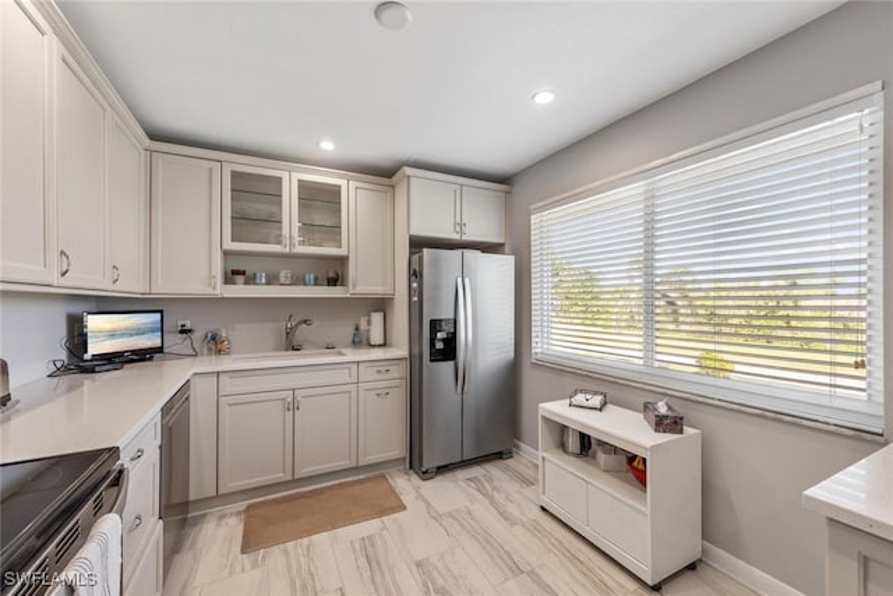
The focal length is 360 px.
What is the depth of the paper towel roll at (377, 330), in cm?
334.0
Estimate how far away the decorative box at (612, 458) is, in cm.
210.2
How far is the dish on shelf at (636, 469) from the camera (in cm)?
193.0
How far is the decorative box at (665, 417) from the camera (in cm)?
183.3
